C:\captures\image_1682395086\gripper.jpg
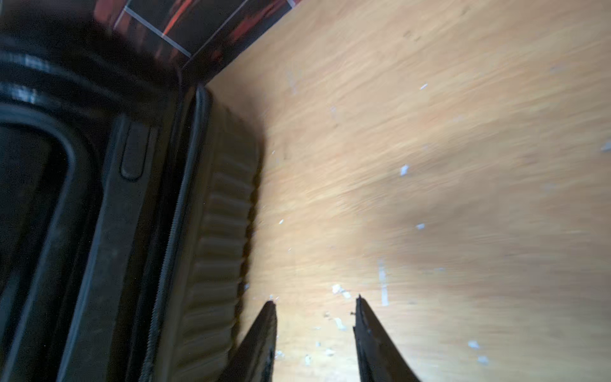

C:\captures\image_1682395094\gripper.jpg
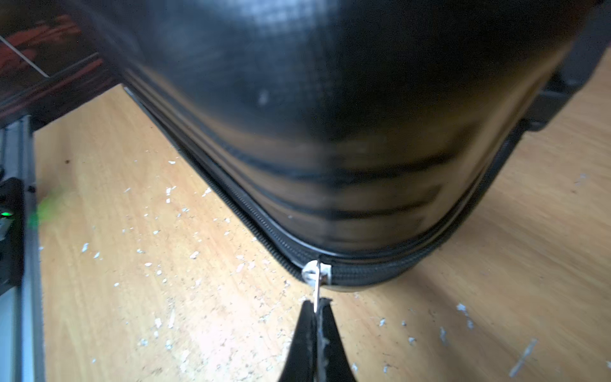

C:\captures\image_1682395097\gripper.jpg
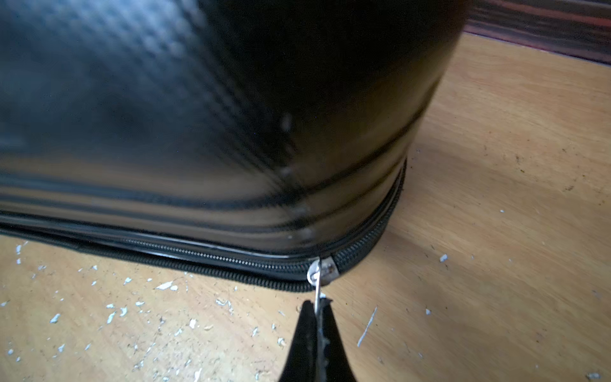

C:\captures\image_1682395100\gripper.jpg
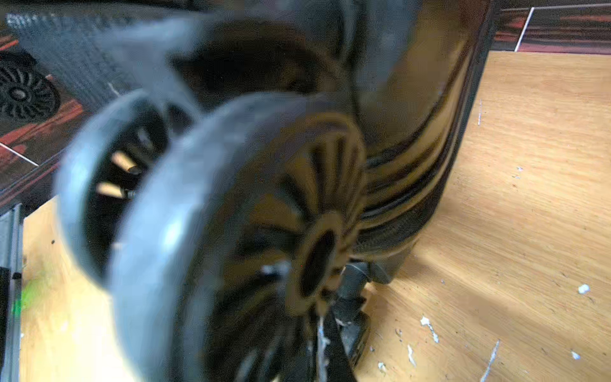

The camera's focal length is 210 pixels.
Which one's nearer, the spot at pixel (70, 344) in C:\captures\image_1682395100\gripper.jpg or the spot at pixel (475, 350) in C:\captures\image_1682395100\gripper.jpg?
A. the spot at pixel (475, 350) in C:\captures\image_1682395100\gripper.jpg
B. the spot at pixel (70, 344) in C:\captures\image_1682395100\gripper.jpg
A. the spot at pixel (475, 350) in C:\captures\image_1682395100\gripper.jpg
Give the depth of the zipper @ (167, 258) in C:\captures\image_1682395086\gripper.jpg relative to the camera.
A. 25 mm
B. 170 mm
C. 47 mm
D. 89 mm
B. 170 mm
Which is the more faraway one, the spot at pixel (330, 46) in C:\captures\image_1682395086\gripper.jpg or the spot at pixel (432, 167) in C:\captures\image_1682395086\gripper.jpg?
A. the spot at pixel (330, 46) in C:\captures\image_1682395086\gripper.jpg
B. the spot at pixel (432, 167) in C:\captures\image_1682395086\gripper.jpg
A. the spot at pixel (330, 46) in C:\captures\image_1682395086\gripper.jpg
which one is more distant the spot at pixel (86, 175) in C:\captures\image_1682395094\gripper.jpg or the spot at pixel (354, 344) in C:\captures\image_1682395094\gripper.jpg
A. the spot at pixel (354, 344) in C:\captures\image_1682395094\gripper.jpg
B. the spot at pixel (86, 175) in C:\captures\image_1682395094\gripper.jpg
B. the spot at pixel (86, 175) in C:\captures\image_1682395094\gripper.jpg
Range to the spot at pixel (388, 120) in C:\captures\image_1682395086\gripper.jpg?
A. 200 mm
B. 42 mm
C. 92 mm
A. 200 mm
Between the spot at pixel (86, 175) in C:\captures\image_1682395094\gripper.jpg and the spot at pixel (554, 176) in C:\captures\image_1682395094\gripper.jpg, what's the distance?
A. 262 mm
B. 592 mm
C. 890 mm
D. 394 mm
B. 592 mm
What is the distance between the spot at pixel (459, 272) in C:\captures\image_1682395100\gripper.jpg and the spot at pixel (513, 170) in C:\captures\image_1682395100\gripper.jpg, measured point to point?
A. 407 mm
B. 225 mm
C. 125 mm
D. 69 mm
C. 125 mm
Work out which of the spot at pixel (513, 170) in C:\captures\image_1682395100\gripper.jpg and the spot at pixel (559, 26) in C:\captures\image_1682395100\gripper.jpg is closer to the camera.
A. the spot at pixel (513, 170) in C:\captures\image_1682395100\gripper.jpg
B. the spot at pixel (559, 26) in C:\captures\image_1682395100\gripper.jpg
A. the spot at pixel (513, 170) in C:\captures\image_1682395100\gripper.jpg
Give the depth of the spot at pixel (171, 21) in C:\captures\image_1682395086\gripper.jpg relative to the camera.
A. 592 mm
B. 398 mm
B. 398 mm
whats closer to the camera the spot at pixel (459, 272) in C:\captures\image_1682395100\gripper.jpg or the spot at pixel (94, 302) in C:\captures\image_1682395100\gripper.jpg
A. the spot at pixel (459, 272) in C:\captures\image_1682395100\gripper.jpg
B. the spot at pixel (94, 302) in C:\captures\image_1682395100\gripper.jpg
A. the spot at pixel (459, 272) in C:\captures\image_1682395100\gripper.jpg
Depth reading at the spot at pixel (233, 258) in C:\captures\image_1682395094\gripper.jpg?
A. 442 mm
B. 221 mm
B. 221 mm
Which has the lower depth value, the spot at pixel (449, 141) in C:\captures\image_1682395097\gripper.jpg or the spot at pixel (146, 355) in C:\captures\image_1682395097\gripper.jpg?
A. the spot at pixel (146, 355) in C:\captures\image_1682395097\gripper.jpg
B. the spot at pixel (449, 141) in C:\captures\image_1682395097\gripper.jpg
A. the spot at pixel (146, 355) in C:\captures\image_1682395097\gripper.jpg
